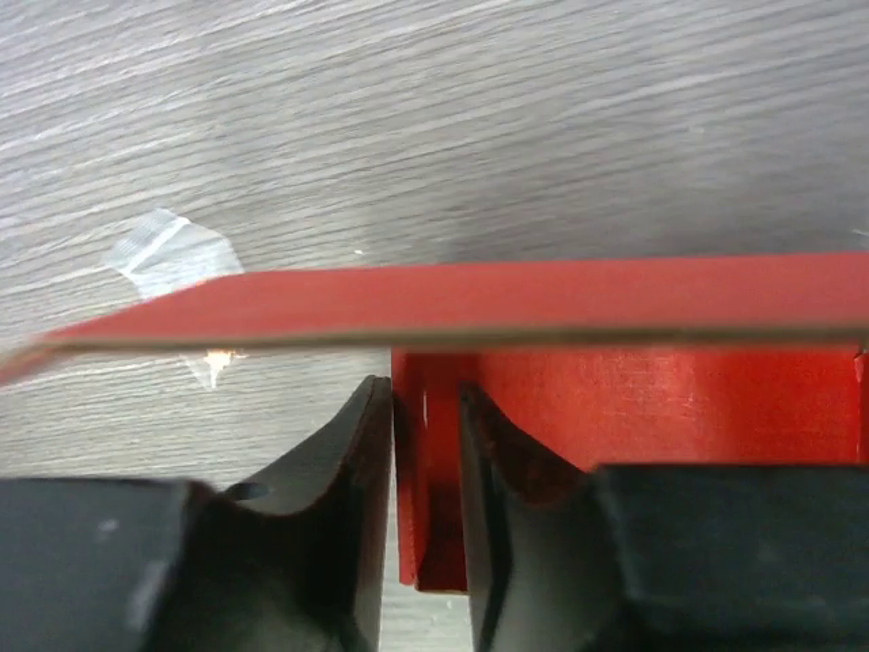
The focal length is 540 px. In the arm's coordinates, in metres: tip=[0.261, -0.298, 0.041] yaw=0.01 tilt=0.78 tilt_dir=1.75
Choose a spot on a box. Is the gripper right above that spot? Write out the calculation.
Box: pixel (638, 408)
Where the gripper would land: (426, 391)
Gap right in the image ≈ 0.062 m
Gap up in the image ≈ -0.008 m
Image right, in the arm's axes = (cos(yaw), sin(yaw)) = (cos(0.01), sin(0.01)) = (1.000, 0.010)
Image up, in the arm's axes = (-sin(yaw), cos(yaw)) = (-0.010, 1.000)
Move = gap right × image right + gap up × image up = 0.062 × (1.000, 0.010) + (-0.008) × (-0.010, 1.000) = (0.062, -0.007) m
Target = tip + move = (0.261, -0.298) + (0.062, -0.007) = (0.323, -0.305) m
Distance to move = √(0.062² + (-0.007)²) = 0.062 m
Lined up (within 0.02 m)? 0.062 ≥ 0.02, so no
